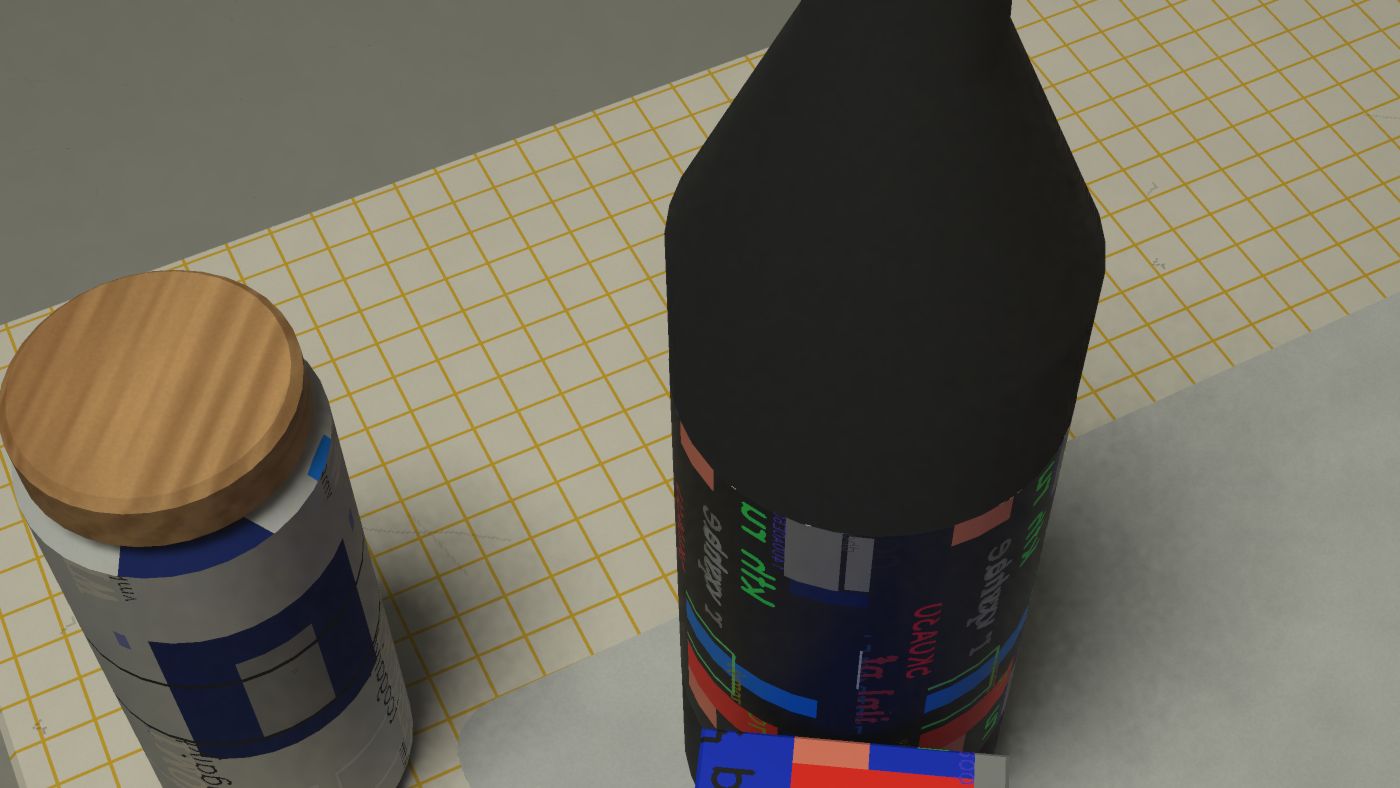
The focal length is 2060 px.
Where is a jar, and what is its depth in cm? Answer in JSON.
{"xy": [207, 534], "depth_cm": 38.0}
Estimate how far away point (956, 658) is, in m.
0.406
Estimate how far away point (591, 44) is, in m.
1.955
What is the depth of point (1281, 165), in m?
0.614
